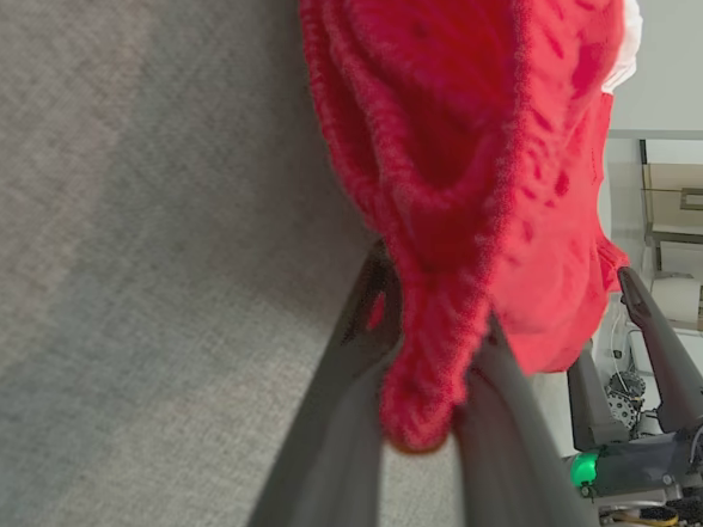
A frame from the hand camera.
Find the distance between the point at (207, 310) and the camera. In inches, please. 4.5 in.
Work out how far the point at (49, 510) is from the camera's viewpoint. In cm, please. Looks like 10.2 cm.
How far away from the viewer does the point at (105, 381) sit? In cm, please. It's about 10.2 cm away.
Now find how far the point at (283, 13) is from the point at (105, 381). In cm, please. Looks like 7.3 cm.
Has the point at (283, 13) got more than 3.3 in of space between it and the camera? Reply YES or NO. YES
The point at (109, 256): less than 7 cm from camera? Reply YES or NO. NO
